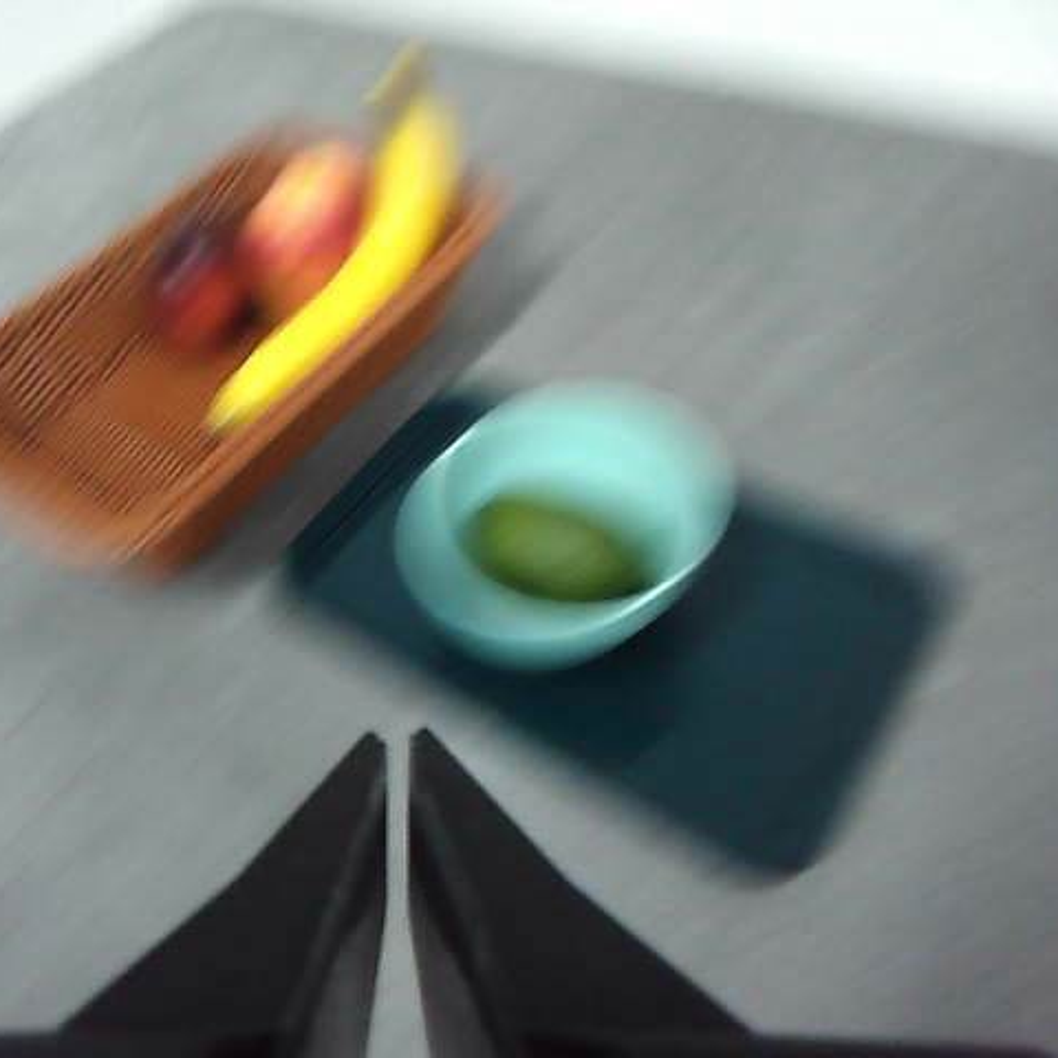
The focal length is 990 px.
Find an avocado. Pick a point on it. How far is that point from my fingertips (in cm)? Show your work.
Where the fingertips would meet: pixel (400, 764), depth ≈ 12.3 cm
Avocado: pixel (556, 549), depth ≈ 40.0 cm
Ahead = object depth − fingertip depth = 40.0 − 12.3 = 27.7 cm
Right of the fingertips ≈ 6.5 cm
Down from the fingertips ≈ -2.0 cm
Distance = √(ahead² + right² + down²) = √(27.7² + 6.5² + (-2.0)²) = 28.5 cm
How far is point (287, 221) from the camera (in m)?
0.538
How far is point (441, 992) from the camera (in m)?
0.093
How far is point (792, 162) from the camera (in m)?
0.654
